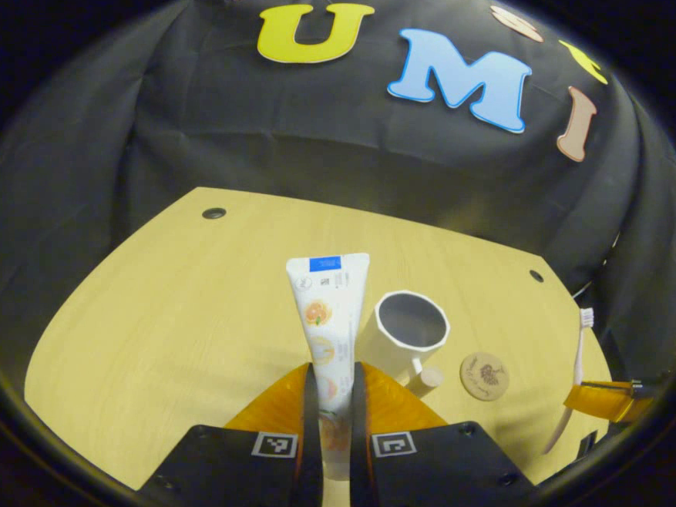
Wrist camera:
Give the depth of the toothpaste tube located at (x=330, y=313) relative to the camera.
(A) 0.148 m
(B) 0.099 m
-> (B)
What's the depth of the point at (x=171, y=216) in this frame?
(A) 1.588 m
(B) 0.502 m
(C) 0.893 m
-> (B)
Tell me the distance from the viewpoint to the point at (x=511, y=226).
(A) 0.620 m
(B) 1.203 m
-> (A)
Tell me the distance from the viewpoint to the point at (x=250, y=135).
(A) 1.052 m
(B) 1.909 m
(C) 0.580 m
(D) 3.465 m
-> (C)
Measure the toothpaste tube located at (x=330, y=313) to the point at (x=183, y=327), straight line.
(A) 0.039 m
(B) 0.278 m
(C) 0.144 m
(D) 0.075 m
-> (B)
